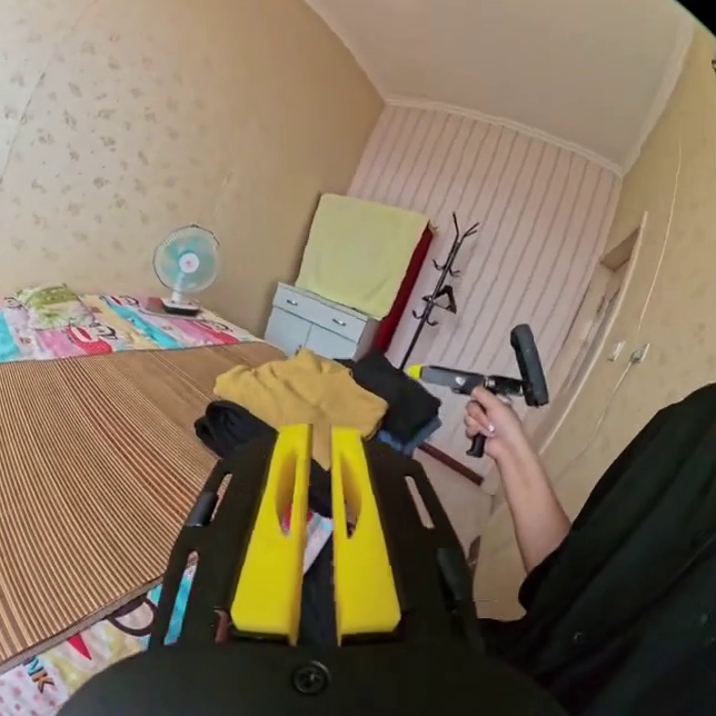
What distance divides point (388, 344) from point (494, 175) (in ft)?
6.136

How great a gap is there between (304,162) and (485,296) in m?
1.857

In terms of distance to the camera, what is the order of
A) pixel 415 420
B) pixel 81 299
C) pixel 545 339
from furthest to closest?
1. pixel 545 339
2. pixel 81 299
3. pixel 415 420

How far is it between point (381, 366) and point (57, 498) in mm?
853

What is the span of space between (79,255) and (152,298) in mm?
553

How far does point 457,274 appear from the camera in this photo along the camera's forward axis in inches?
105.42

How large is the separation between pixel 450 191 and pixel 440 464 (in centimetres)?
258.3

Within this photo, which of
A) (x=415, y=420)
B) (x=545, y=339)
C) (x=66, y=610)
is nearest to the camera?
(x=66, y=610)

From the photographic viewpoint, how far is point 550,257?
2409mm

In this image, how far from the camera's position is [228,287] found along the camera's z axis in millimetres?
2308

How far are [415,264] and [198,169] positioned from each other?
1738mm

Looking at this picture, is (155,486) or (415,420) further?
(415,420)

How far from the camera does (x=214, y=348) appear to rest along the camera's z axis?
4.370 ft

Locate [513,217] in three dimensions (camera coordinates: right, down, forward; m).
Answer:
(1.343, -1.275, 2.505)

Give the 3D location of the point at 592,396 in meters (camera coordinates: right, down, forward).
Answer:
(1.129, 0.117, 1.287)

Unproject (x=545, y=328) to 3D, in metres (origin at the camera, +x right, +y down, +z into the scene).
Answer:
(1.569, -0.314, 2.441)

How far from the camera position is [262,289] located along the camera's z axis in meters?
2.673

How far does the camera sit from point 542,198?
240.7cm

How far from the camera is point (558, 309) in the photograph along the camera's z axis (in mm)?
2400

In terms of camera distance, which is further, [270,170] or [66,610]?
[270,170]

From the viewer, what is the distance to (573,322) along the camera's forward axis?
7.718 ft

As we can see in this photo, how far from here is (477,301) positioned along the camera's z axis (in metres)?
2.646
